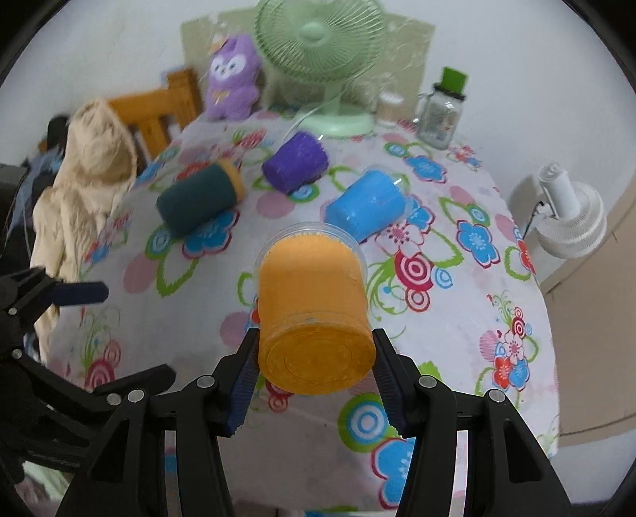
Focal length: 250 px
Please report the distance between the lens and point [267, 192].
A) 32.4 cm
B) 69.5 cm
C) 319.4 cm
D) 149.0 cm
A) 32.4 cm

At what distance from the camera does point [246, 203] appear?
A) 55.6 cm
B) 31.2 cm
B) 31.2 cm

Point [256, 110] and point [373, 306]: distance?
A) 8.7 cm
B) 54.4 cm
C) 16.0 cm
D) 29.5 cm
B) 54.4 cm

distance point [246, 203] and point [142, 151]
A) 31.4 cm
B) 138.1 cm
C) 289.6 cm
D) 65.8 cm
D) 65.8 cm

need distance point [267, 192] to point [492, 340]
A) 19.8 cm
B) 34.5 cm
B) 34.5 cm

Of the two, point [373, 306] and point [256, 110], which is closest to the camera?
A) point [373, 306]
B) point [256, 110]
A) point [373, 306]

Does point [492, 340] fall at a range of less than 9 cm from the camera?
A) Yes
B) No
B) No

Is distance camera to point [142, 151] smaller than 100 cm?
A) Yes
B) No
A) Yes

